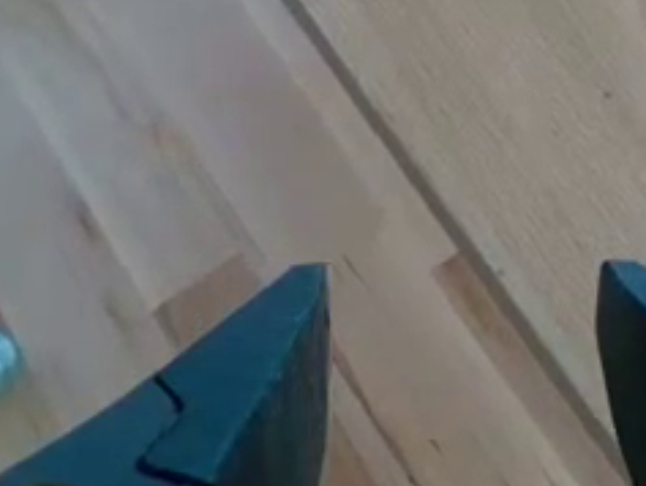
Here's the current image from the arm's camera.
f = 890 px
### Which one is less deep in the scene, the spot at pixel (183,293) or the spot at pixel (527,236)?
The spot at pixel (527,236).

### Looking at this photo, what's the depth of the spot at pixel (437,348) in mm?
Roughly 319 mm.

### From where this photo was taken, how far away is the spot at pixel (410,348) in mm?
Roughly 319 mm.

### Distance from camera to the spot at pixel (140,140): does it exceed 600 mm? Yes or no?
No.

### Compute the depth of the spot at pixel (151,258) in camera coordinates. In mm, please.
Roughly 330 mm.

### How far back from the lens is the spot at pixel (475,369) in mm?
Roughly 317 mm.

